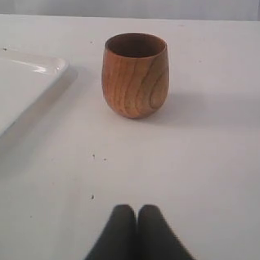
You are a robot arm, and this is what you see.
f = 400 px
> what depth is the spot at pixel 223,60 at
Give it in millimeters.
600
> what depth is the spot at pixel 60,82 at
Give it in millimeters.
532
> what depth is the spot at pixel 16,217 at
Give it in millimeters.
334
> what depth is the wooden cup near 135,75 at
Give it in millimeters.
417
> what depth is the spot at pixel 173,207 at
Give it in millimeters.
348
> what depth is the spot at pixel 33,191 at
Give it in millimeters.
360
